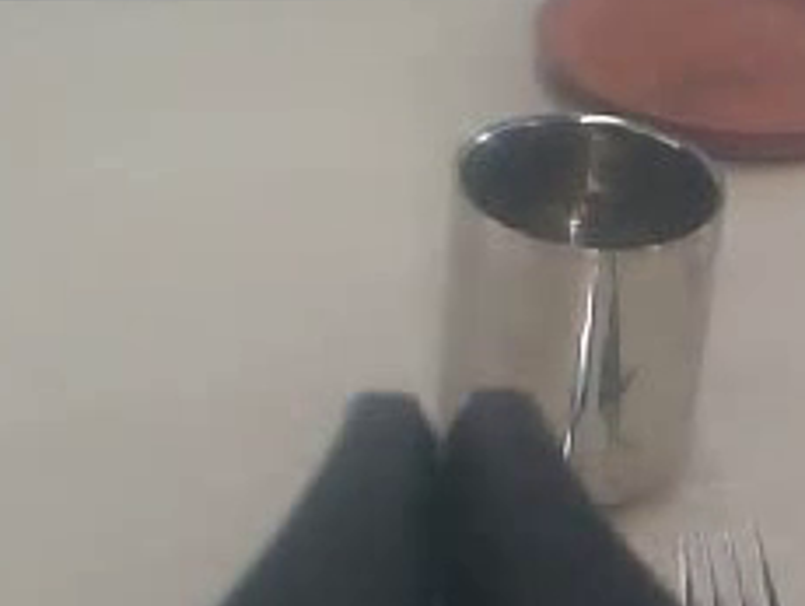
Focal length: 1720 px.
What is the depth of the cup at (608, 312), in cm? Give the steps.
True span: about 6.3 cm
Edges: (449, 300), (707, 321)
Span in pixels = sqrt((707 - 449)^2 + (321 - 300)^2) = 259 px
Depth = focal length * true span / span in pixels = 1720 * 6.3 / 259 = 41.8 cm
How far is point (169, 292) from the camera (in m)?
0.52
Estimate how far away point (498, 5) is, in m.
0.73
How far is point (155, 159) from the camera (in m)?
0.59
